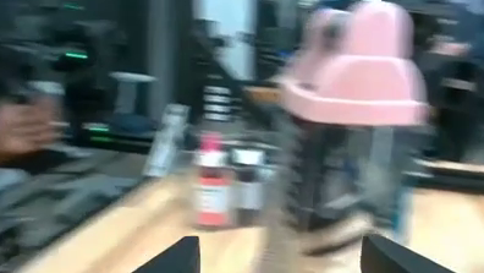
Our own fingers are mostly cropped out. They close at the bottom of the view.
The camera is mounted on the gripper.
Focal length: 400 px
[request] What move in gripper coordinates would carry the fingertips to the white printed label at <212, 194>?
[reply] 6.1 cm to the left, 12.2 cm down, 36.0 cm forward
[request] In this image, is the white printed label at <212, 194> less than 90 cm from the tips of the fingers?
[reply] Yes
